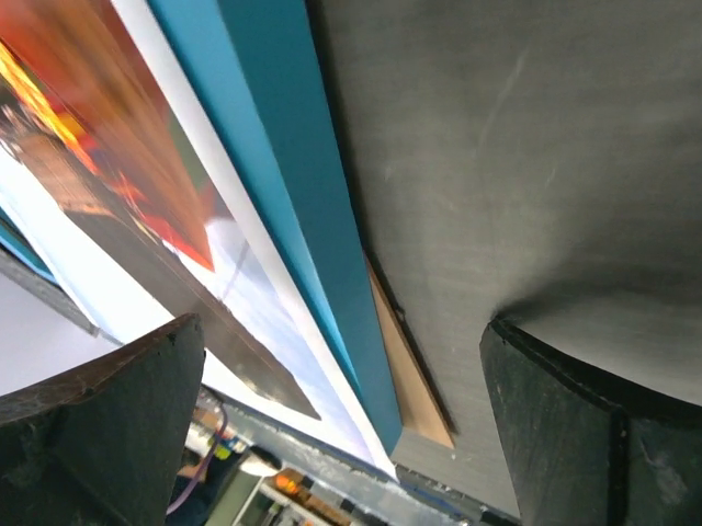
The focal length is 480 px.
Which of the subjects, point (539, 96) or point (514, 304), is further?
point (514, 304)

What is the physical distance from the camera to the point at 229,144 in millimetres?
99

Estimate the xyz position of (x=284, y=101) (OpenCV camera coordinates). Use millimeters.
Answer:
(-13, -31, 91)

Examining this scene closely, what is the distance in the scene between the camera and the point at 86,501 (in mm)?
82

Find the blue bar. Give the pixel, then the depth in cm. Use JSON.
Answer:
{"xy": [287, 219], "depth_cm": 11.1}

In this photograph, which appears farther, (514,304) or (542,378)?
(514,304)

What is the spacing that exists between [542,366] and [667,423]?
38 millimetres

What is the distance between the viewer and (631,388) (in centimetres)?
8.7

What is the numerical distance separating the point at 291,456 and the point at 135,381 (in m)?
0.78

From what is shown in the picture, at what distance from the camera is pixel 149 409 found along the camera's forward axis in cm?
10.7

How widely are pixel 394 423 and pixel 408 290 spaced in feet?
0.37

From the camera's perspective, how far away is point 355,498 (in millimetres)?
816

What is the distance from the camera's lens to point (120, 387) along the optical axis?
0.09m

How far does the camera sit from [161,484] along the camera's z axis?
0.376 feet

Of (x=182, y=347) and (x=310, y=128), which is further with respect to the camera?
(x=182, y=347)

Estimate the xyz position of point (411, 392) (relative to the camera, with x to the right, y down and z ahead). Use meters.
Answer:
(0.029, 0.061, 0.222)

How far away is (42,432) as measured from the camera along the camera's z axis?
0.07 metres

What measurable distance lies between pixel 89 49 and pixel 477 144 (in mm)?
96

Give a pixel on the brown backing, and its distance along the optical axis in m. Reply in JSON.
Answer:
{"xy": [408, 372], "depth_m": 0.202}
